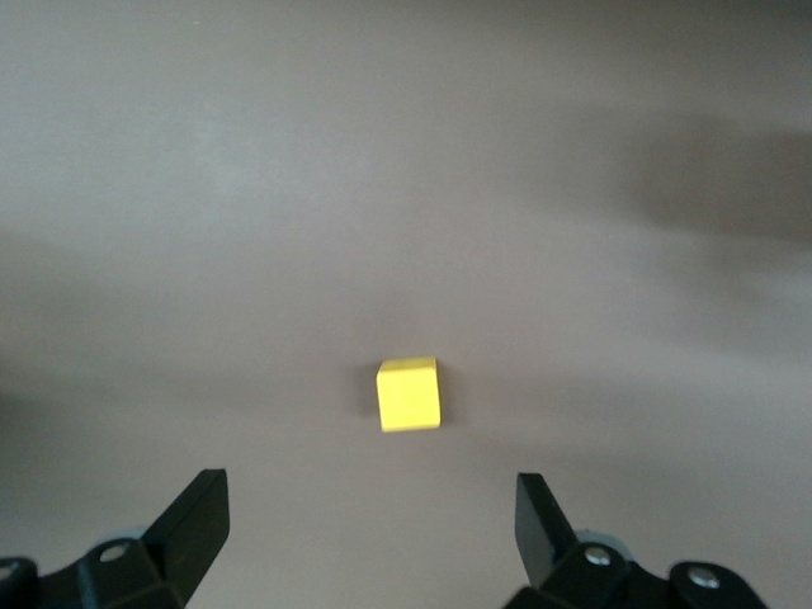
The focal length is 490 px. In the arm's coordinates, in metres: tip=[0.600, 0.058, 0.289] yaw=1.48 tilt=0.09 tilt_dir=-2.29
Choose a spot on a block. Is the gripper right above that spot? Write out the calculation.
Block: at (407, 381)
Spot straight below the gripper: (416, 350)
Gap right in the picture ≈ -0.005 m
Gap up in the picture ≈ -0.019 m
Picture right, in the arm's axes = (cos(yaw), sin(yaw)) = (cos(1.48), sin(1.48)) = (0.091, 0.996)
Picture up, in the arm's axes = (-sin(yaw), cos(yaw)) = (-0.996, 0.091)
Move = gap right × picture right + gap up × picture up = -0.005 × (0.091, 0.996) + (-0.019) × (-0.996, 0.091) = (0.018, -0.007) m
New position = tip + move = (0.600, 0.058) + (0.018, -0.007) = (0.618, 0.051) m
Distance to move = √(0.018² + (-0.007)²) = 0.019 m
Lined up (within 0.02 m)? 0.019 < 0.02, so yes
